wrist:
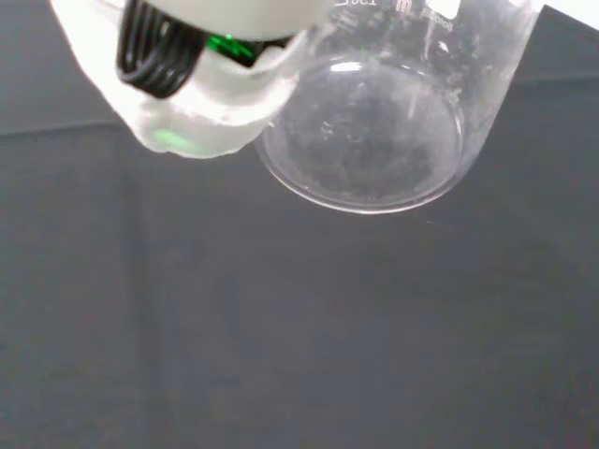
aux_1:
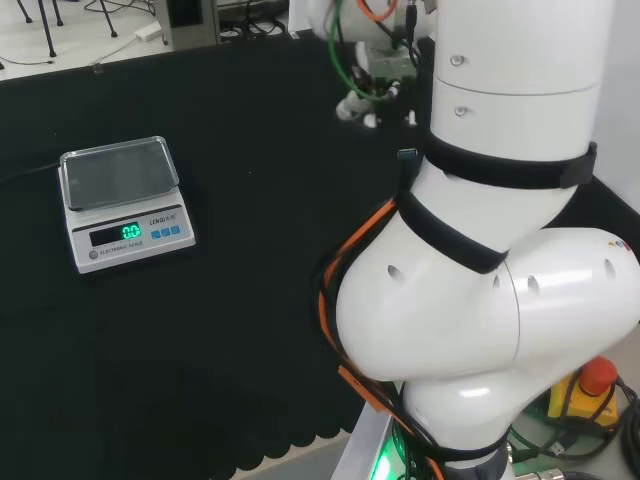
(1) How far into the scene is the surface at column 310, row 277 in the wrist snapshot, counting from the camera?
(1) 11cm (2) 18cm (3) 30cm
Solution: 3
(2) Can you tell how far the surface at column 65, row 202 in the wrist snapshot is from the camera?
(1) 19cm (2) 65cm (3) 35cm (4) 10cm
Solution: 3
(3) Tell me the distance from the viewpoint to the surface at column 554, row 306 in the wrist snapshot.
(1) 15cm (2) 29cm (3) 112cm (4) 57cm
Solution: 2
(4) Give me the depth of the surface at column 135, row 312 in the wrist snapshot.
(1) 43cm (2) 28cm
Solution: 2
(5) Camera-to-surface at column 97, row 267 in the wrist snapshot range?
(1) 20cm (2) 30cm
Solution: 2
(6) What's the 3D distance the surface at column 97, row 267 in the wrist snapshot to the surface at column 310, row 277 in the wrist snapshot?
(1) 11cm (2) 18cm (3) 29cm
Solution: 1
